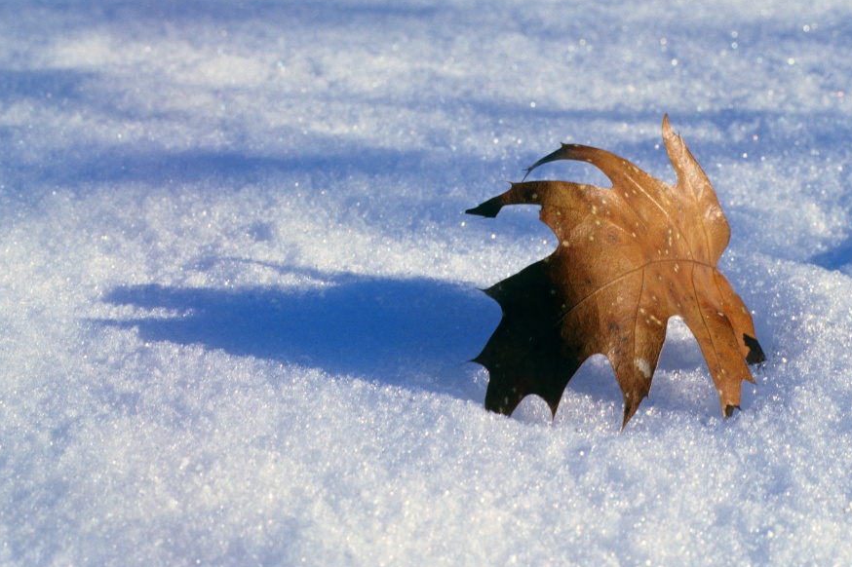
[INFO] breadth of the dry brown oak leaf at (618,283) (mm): 112
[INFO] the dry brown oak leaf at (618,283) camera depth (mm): 457
